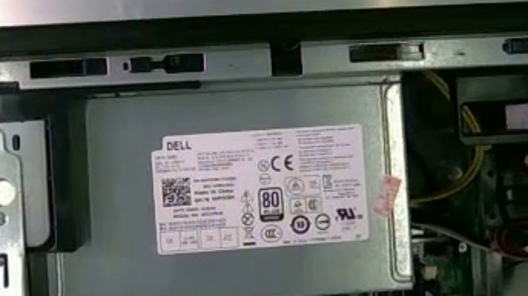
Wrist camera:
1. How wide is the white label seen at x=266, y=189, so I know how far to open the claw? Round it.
0.04 m
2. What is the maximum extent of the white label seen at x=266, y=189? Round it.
0.08 m
